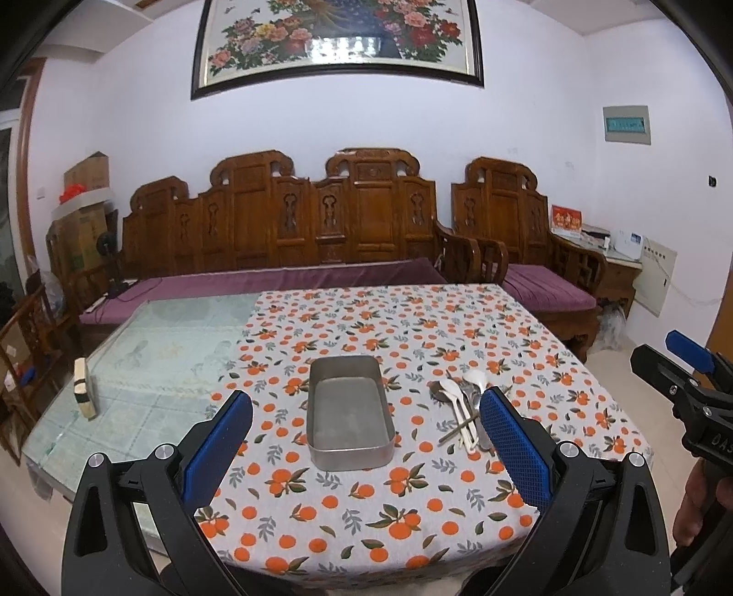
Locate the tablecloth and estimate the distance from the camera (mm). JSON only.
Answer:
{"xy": [412, 330], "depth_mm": 696}

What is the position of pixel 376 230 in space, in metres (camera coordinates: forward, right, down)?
(1.508, 0.060, -0.447)

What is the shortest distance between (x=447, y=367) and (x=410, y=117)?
4.761ft

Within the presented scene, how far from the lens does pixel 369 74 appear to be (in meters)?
1.191

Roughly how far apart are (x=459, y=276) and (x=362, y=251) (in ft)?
1.920

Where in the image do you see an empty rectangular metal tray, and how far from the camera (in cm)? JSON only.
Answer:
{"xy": [349, 412], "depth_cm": 45.7}

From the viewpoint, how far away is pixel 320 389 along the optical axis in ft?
1.667

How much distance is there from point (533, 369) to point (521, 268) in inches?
44.90

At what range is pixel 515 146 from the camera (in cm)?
138.0

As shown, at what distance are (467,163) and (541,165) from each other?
55.8 cm

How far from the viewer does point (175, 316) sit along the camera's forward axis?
0.774 metres

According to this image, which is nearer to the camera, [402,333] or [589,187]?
[402,333]

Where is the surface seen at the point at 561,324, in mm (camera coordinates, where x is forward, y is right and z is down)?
(1096, 924, 58)

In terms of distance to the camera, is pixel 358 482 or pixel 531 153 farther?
pixel 531 153

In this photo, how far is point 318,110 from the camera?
128.1 centimetres

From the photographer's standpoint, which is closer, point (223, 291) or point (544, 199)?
point (223, 291)

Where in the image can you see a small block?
(84, 389)

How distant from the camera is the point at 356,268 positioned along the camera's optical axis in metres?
1.440

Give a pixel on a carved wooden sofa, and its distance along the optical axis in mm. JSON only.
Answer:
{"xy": [321, 229], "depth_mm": 1492}

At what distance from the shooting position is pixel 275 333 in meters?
0.686

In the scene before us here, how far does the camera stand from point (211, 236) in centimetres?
145.8

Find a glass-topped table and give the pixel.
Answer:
(174, 348)
